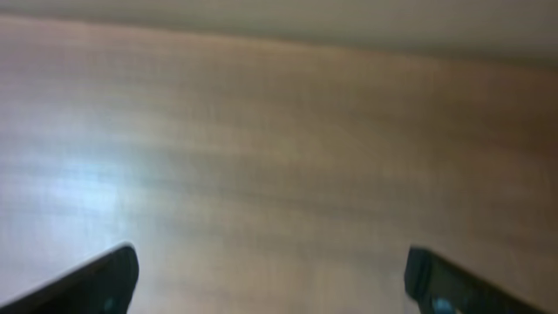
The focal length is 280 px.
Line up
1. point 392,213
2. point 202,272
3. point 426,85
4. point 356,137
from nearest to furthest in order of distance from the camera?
point 202,272, point 392,213, point 356,137, point 426,85

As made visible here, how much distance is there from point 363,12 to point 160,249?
14.60 inches

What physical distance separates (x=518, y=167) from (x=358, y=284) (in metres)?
0.238

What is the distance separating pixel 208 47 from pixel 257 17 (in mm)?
78

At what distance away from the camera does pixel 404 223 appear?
308mm

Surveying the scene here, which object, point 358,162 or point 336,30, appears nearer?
point 358,162

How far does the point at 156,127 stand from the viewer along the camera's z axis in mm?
347

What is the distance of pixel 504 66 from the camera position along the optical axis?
378mm

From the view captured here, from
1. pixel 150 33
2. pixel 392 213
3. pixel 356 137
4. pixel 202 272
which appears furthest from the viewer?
pixel 150 33

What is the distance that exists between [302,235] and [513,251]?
226 millimetres

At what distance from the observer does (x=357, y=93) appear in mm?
363

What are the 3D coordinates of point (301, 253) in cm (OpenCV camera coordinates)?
(2.6, 10.2, 29.7)

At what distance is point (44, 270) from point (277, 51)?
1.213 feet

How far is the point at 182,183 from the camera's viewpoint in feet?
1.060

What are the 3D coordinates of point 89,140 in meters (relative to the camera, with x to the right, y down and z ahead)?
(-0.227, -0.019, 0.341)

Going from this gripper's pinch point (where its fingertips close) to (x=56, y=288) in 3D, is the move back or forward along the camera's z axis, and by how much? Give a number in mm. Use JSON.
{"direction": "back", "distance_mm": 31}

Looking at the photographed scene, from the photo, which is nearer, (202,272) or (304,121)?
(202,272)

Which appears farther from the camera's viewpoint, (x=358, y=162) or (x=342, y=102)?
(x=342, y=102)

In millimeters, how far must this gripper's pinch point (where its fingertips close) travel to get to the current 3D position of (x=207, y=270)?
225

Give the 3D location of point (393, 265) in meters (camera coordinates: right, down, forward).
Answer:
(0.122, 0.114, 0.294)

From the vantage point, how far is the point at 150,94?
363mm

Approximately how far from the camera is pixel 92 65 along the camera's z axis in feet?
1.240

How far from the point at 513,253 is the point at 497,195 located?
0.062 meters

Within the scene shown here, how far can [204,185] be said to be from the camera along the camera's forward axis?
0.322 meters

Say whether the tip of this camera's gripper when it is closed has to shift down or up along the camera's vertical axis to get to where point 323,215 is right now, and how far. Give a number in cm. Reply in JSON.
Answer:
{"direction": "down", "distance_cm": 3.1}

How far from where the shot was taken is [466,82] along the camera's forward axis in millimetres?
369

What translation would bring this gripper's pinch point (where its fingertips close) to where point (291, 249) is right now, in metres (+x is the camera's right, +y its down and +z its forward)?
(0.016, 0.064, 0.204)
